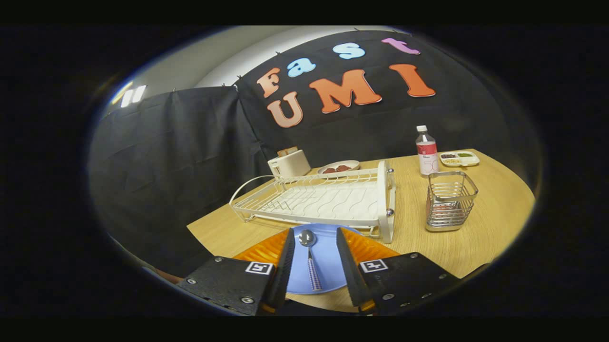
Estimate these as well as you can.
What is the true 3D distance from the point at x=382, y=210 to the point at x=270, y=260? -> Around 160 mm.
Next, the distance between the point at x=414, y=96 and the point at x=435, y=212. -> Around 657 mm.
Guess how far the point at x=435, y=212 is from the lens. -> Around 181 mm.
